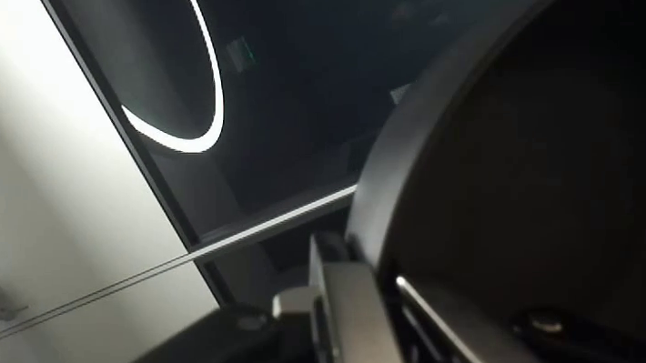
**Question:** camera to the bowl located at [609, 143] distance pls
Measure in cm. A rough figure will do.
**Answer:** The depth is 22cm.

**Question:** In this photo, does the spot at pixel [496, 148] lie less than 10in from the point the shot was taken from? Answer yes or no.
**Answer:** yes

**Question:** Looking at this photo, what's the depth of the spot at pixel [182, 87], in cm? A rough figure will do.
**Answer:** It's about 382cm away.

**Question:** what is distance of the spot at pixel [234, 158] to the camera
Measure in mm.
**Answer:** Estimated at 3894mm.

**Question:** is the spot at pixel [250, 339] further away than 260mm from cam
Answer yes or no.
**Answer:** no

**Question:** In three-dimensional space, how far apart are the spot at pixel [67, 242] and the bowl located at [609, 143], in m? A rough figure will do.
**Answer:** About 3.57m.

